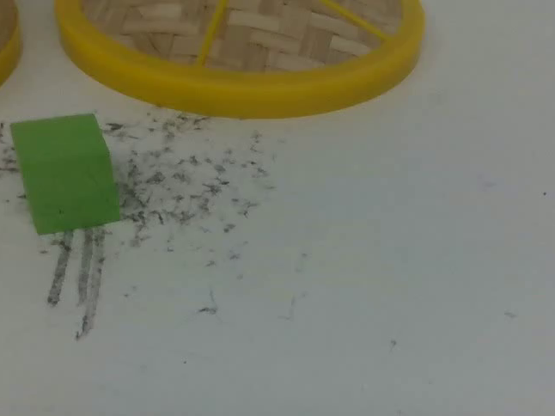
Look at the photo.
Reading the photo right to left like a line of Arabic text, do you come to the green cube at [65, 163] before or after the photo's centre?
after
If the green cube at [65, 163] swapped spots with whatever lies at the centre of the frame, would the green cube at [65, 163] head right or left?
right
